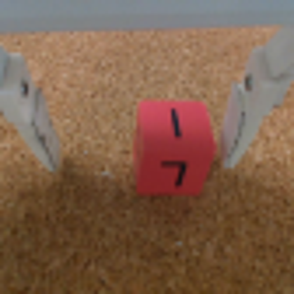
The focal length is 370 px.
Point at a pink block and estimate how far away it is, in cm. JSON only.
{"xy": [176, 148], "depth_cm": 16.8}
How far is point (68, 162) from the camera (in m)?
0.198
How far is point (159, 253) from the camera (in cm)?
17.0
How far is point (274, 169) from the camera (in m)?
0.212
